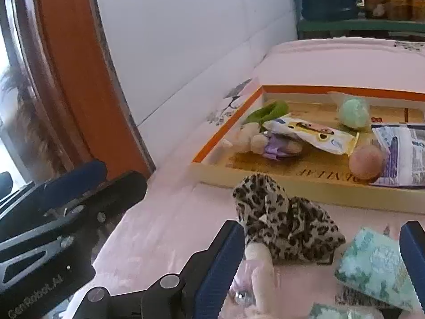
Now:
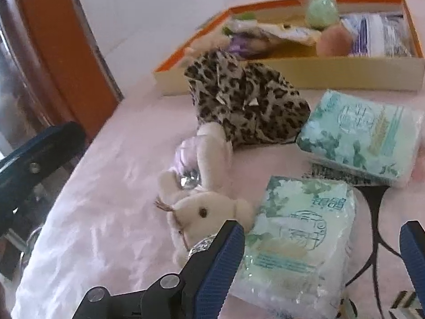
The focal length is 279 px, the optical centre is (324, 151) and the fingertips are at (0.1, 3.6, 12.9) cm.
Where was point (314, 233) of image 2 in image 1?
out of view
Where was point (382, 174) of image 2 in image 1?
[401, 306]
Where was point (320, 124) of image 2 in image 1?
[355, 260]
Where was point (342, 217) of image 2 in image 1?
out of view
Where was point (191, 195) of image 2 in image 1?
[249, 317]
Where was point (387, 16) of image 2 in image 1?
[416, 129]
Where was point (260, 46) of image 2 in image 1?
[296, 148]
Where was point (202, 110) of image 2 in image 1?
[249, 229]
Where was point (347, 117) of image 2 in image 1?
[378, 258]
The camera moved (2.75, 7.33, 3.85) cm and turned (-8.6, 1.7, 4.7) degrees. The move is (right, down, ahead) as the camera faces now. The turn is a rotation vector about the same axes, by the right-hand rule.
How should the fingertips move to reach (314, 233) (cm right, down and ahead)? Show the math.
Same point in image 1: out of view, so can't triangulate
Depth ≈ 13.8 cm
Right of the camera = (x - centre x) * depth / focal length = (314 - 324) * 13.8 / 279 = -0.5 cm
Down from the camera = (y - centre y) * depth / focal length = (233 - 151) * 13.8 / 279 = 4.1 cm
Offset = (right, down, depth) - fingertips = (-0.5, 4.1, 13.8) - (0.1, 3.6, 12.9) = (-0.6, 0.5, 0.9) cm
Is that point where the fingertips would close? maybe
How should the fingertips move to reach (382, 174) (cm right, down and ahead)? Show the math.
Same point in image 1: (401, 306)
Lens distortion: too large to triangulate
Depth ≈ 16.9 cm
Right of the camera = (x - centre x) * depth / focal length = (382 - 324) * 16.9 / 279 = 3.5 cm
Down from the camera = (y - centre y) * depth / focal length = (174 - 151) * 16.9 / 279 = 1.4 cm
Offset = (right, down, depth) - fingertips = (3.5, 1.4, 16.9) - (0.1, 3.6, 12.9) = (3.4, -2.2, 4.0) cm
Is that point where the fingertips would close? no
